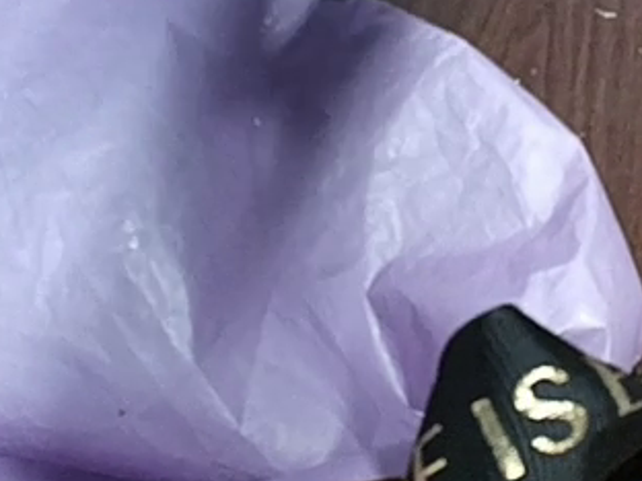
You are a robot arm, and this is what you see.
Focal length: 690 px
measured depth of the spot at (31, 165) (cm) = 11
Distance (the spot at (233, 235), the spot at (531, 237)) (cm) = 6
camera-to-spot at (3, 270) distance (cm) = 11
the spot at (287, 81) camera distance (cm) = 14
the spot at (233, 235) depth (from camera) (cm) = 13
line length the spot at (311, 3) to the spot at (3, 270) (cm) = 9
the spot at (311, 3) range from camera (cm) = 15
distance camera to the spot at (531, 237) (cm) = 14
